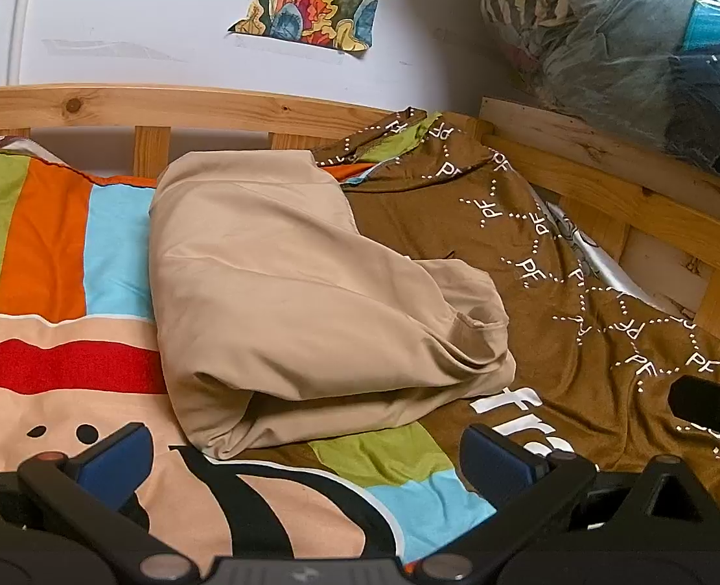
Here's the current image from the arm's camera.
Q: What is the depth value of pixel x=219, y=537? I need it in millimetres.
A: 209 mm
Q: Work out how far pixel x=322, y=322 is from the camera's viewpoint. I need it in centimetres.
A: 28.6 cm
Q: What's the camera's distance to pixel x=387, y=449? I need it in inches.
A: 12.3 in
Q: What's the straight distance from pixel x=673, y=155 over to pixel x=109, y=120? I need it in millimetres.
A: 694 mm
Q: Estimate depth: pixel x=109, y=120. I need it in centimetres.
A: 49.5 cm
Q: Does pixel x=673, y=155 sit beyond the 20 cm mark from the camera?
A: yes
